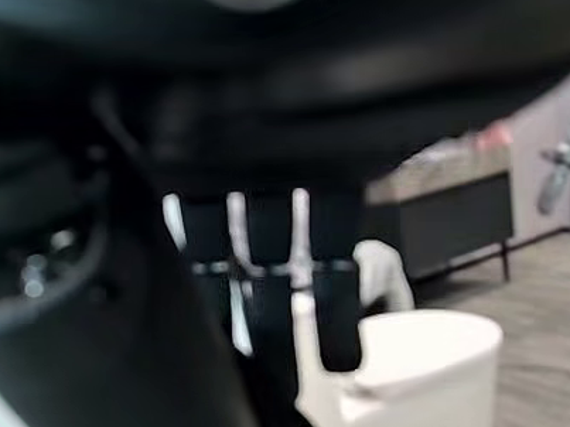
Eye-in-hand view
Give the range difference of the point at (282, 389) relative to the point at (170, 317). Answer in inches.
roughly 1.8 in
How long would a straight line from the point at (386, 41) to the point at (154, 296) be (inches)?
roughly 1.8 in
the depth at the point at (133, 337) (inches)?
roughly 2.3 in
Estimate depth: the point at (386, 41). Answer in inches.
roughly 2.1 in
Depth of the point at (485, 337) from the viewer (inches)?
roughly 31.8 in
What depth does the camera see the point at (154, 296) at (inches)?
roughly 2.4 in
Looking at this photo, what's the depth of the point at (231, 215) (inches)?
roughly 4.5 in
Measure how far the point at (282, 389) and the point at (485, 337) are from each other. Answer in inches.
roughly 32.2 in
